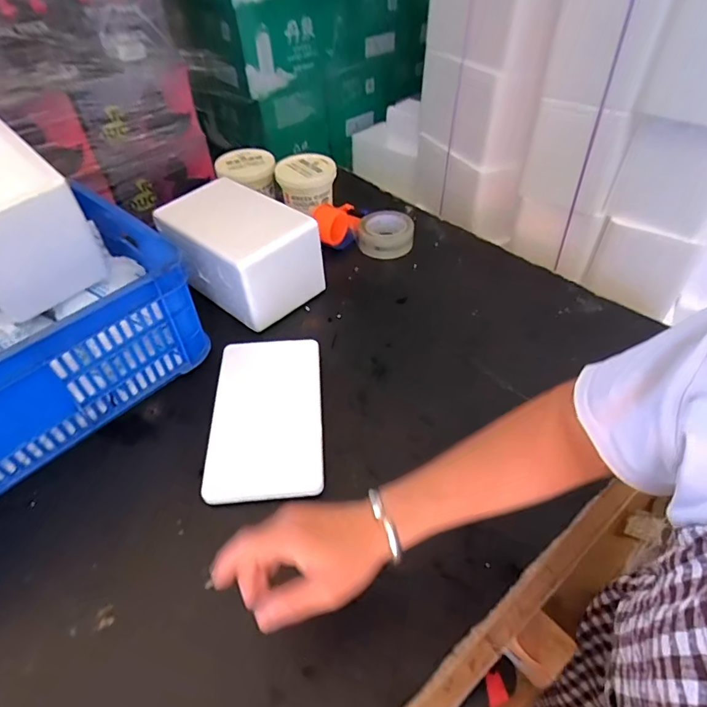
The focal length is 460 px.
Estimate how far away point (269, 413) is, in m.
0.63
